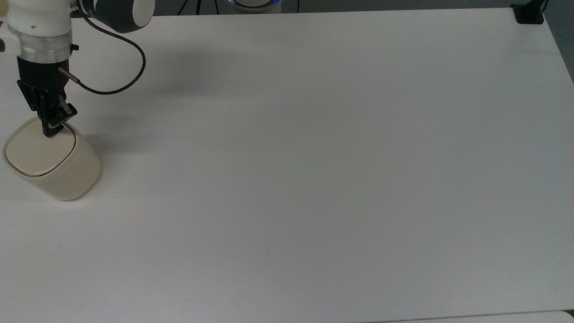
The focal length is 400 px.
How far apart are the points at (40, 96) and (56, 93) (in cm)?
3.2
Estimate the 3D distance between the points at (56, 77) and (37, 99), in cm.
8.1
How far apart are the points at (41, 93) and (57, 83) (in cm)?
5.1
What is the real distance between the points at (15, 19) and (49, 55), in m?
0.06
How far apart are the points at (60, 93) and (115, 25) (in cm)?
16.2
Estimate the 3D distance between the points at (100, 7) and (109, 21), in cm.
2.3
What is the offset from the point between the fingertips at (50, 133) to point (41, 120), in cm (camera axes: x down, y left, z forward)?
-2.2, -0.2, -2.9
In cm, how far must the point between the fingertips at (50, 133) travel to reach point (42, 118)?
4.4
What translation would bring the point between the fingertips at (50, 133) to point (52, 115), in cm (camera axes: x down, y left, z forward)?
-3.0, -2.5, -3.4
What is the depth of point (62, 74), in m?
0.67
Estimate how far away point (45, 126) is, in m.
0.74
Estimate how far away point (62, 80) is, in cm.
67.3
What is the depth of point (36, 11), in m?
0.57
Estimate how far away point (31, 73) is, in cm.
64.0
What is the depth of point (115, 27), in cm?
63.6
